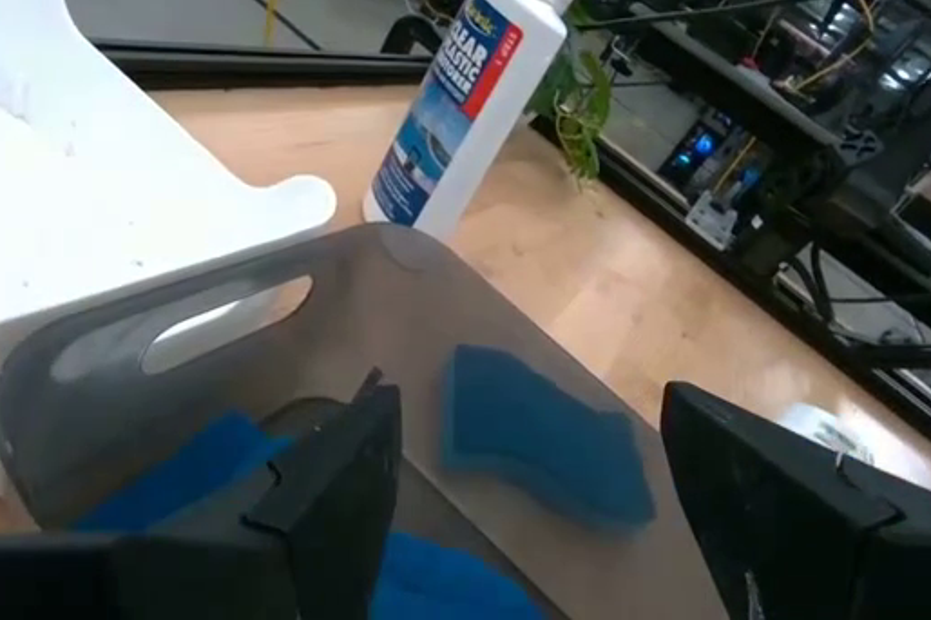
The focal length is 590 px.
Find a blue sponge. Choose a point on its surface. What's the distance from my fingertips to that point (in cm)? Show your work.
Where the fingertips would meet: at (528, 403), depth ≈ 11.0 cm
Blue sponge: at (527, 435), depth ≈ 21.3 cm
Ahead = object depth - fingertip depth = 21.3 - 11.0 = 10.3 cm
Right of the fingertips ≈ 1.0 cm
Down from the fingertips ≈ 3.0 cm
Total distance = √(ahead² + right² + down²) = √(10.3² + 1.0² + 3.0²) = 10.8 cm
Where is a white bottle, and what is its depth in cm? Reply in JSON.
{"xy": [508, 29], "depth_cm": 26.4}
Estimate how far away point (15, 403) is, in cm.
11.0
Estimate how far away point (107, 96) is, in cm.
22.9
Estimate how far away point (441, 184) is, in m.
0.305
